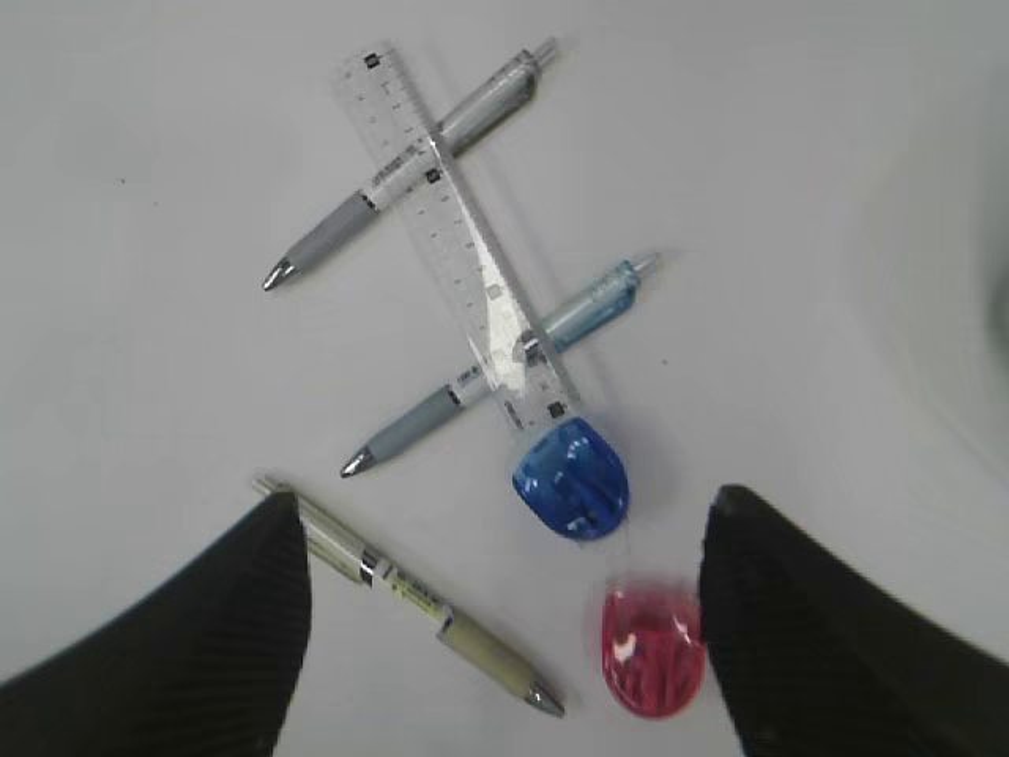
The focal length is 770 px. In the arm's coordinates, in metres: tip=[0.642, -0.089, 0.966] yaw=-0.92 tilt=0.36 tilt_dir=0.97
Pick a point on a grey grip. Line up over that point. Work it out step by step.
Grey grip: pixel (352, 213)
Going straight down, the gripper lands at: (544, 378)
Gap right in the image ~ -0.076 m
Gap up in the image ~ 0.063 m
Image right, in the arm's axes = (cos(yaw), sin(yaw)) = (cos(-0.92), sin(-0.92)) = (0.606, -0.796)
Image up, in the arm's axes = (-sin(yaw), cos(yaw)) = (0.796, 0.606)
Move = gap right * image right + gap up * image up = -0.076 * (0.606, -0.796) + 0.063 * (0.796, 0.606) = (0.004, 0.099) m
Goal = tip + move = (0.642, -0.089) + (0.004, 0.099) = (0.646, 0.010) m
Distance to move = sqrt(0.004**2 + 0.099**2) = 0.099 m
Lined up already (within 0.02 m)? 0.099 >= 0.02, so no
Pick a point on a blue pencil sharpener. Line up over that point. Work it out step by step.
Blue pencil sharpener: pixel (573, 477)
Going straight down, the gripper lands at: (544, 378)
Gap right in the image ~ 0.011 m
Gap up in the image ~ -0.036 m
Image right, in the arm's axes = (cos(yaw), sin(yaw)) = (cos(-0.92), sin(-0.92)) = (0.606, -0.796)
Image up, in the arm's axes = (-sin(yaw), cos(yaw)) = (0.796, 0.606)
Move = gap right * image right + gap up * image up = 0.011 * (0.606, -0.796) + (-0.036) * (0.796, 0.606) = (-0.022, -0.031) m
Goal = tip + move = (0.642, -0.089) + (-0.022, -0.031) = (0.620, -0.120) m
Distance to move = sqrt((-0.022)**2 + (-0.031)**2) = 0.038 m
Lined up already (within 0.02 m)? 0.038 >= 0.02, so no
